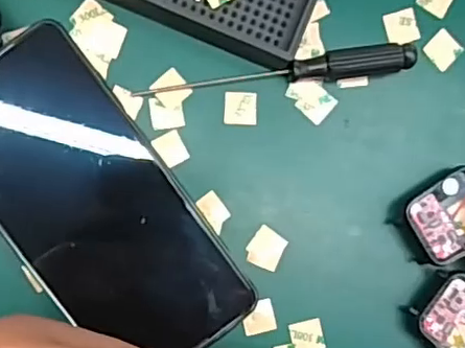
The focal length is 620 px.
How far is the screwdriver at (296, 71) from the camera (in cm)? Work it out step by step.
Edges: (135, 92), (417, 60)
True size across the line of sight ≈ 13.3 cm
Size in pixels = √((417 − 135)² + (92 − 60)²) = 284 px
Distance = focal length × true size / size in pixels = 620 × 13.3 / 284 = 29.0 cm
